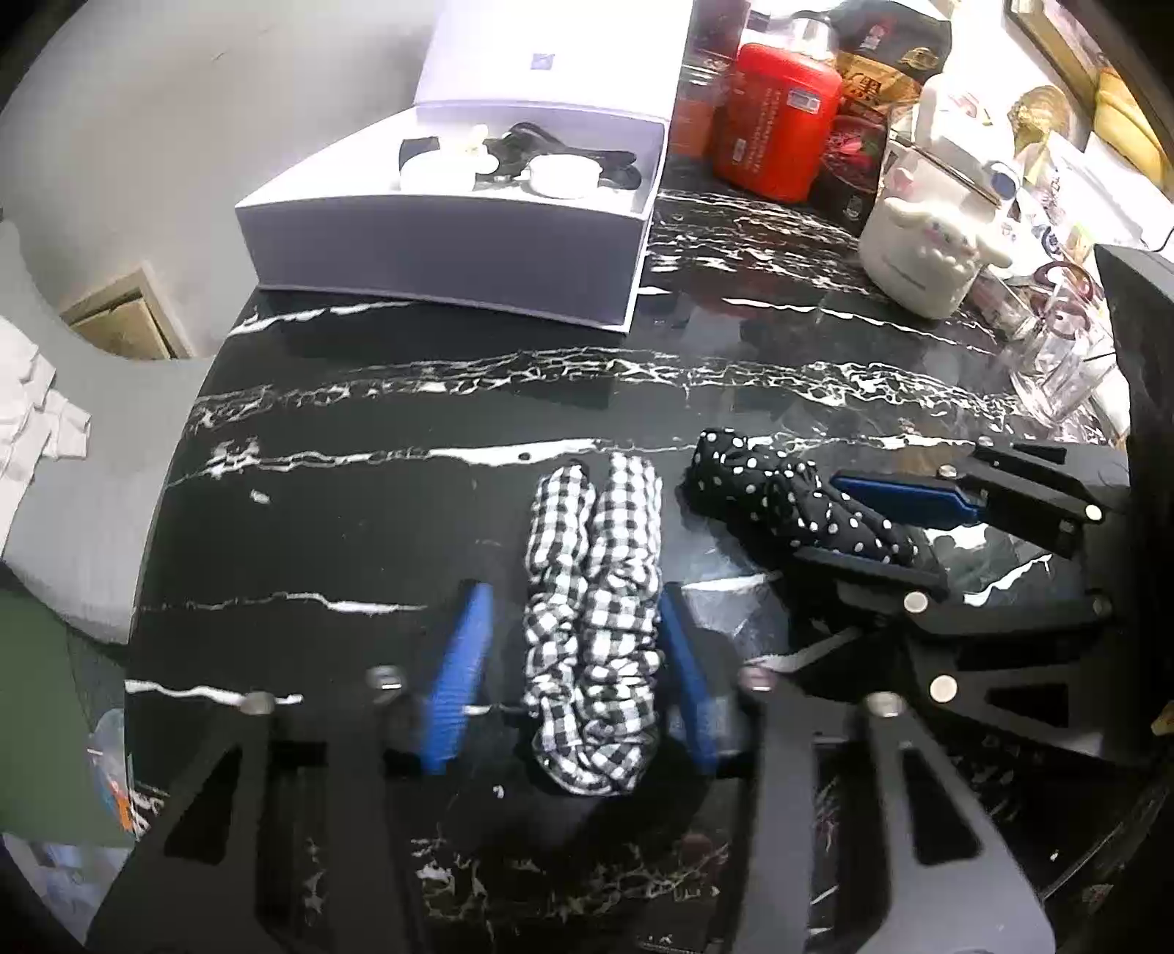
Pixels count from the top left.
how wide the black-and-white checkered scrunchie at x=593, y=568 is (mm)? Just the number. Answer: 31
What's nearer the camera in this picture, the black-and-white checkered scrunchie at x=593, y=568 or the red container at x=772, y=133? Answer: black-and-white checkered scrunchie
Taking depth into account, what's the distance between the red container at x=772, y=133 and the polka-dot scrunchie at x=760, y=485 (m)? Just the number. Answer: 0.355
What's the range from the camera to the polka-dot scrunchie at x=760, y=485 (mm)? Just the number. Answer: 137
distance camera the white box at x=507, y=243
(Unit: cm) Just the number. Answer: 17.4
